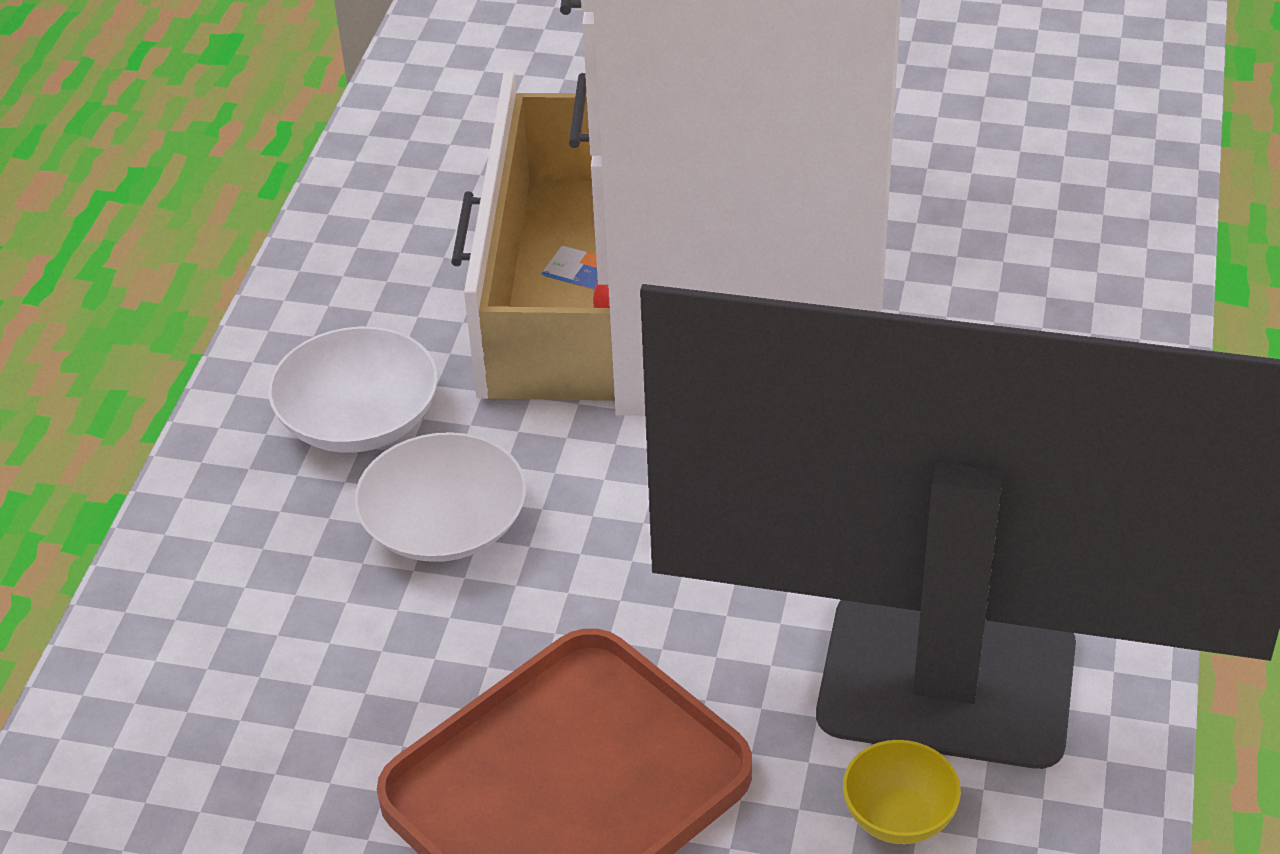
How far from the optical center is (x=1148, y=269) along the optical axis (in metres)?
2.337

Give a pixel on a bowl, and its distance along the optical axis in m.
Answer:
(440,496), 2.119 m

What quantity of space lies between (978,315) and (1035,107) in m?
0.388

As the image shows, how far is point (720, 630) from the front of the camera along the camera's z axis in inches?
78.29

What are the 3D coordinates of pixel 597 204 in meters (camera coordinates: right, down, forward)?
(-0.040, -0.210, 2.024)

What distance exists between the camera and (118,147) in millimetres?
4089

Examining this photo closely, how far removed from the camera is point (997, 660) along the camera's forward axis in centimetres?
194.0

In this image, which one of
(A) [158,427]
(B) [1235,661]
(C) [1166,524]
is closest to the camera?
(C) [1166,524]

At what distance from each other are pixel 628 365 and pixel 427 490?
0.236 m

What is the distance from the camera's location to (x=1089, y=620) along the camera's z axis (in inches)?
72.31

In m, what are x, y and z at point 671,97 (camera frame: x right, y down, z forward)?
(0.028, -0.295, 1.920)

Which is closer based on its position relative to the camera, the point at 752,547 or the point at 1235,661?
the point at 752,547

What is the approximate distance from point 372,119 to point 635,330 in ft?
2.055

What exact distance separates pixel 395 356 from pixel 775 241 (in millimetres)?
446

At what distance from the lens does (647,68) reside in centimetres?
190.0

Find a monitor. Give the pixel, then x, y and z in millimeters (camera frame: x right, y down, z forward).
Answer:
(962,502), at (260, 61, 1734)

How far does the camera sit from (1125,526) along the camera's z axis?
1.750 m

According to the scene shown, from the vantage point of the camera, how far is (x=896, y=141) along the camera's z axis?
2517 mm

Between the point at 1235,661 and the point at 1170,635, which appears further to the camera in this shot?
the point at 1235,661
